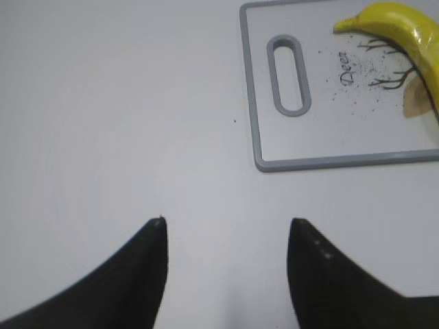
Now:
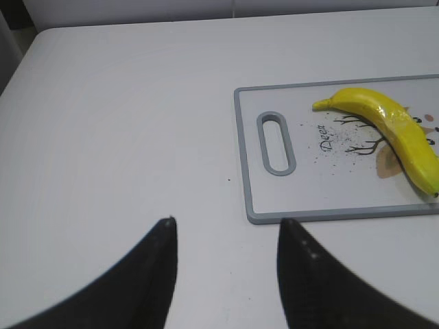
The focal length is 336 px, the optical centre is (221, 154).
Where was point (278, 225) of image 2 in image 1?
[288, 173]
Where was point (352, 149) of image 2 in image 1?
[377, 82]
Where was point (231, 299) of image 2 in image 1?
[239, 251]
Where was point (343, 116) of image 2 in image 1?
[369, 39]
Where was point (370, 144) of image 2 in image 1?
[398, 76]
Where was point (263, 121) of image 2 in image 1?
[274, 47]
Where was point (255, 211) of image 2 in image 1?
[264, 159]
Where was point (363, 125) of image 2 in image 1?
[392, 51]
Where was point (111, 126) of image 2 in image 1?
[97, 55]
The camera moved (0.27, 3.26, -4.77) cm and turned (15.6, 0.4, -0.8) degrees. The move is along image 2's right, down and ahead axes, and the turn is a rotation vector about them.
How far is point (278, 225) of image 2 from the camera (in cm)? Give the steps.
Match in image 1: (288, 173)
Lens distortion: small
Corrected for the turn = (288, 173) rotated by (-15.6, -0.4, 0.8) degrees = (288, 270)
Disparity in y = 270 − 225 = 45 px
Pixels from centre = 270 − 154 = 116 px
Depth = (focal length × move down − pixels from centre × move ahead) / disparity = (336 × 3.26 − 116 × (-4.77)) / 45 = (1095.36 − (-553.32)) / 45 = 1648.68 / 45 = 36.6 cm
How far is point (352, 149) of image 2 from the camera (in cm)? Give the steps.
Match in image 1: (377, 82)
Lens distortion: small
Corrected for the turn = (377, 82) rotated by (-15.6, -0.4, 0.8) degrees = (371, 177)
Disparity in y = 177 − 149 = 28 px
Pixels from centre = 177 − 154 = 23 px
Depth = (focal length × move down − pixels from centre × move ahead) / disparity = (336 × 3.26 − 23 × (-4.77)) / 28 = (1095.36 − (-109.71)) / 28 = 1205.07 / 28 = 43.0 cm
